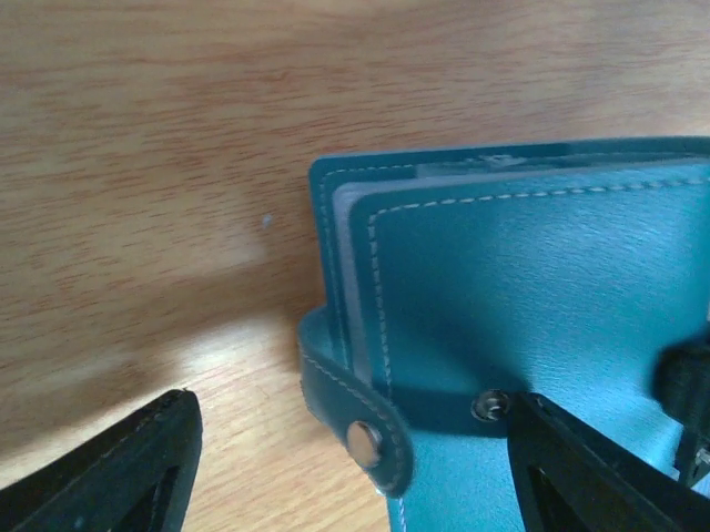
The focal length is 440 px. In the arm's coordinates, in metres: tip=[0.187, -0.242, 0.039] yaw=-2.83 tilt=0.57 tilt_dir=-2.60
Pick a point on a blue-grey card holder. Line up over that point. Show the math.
Blue-grey card holder: at (540, 268)
Where the gripper would land: (294, 350)
Error right in the image ≈ 0.028 m
Error up in the image ≈ 0.036 m
Image right, in the arm's axes = (cos(yaw), sin(yaw)) = (cos(-2.83), sin(-2.83)) = (-0.952, -0.307)
Image up, in the arm's axes = (-sin(yaw), cos(yaw)) = (0.307, -0.952)
Move = error right × image right + error up × image up = 0.028 × (-0.952, -0.307) + 0.036 × (0.307, -0.952) = (-0.016, -0.043) m
New position = tip + move = (0.187, -0.242) + (-0.016, -0.043) = (0.171, -0.285) m
Length of the move = √((-0.016)² + (-0.043)²) = 0.046 m
Lined up to begin with (within 0.02 m)? 0.046 ≥ 0.02, so no
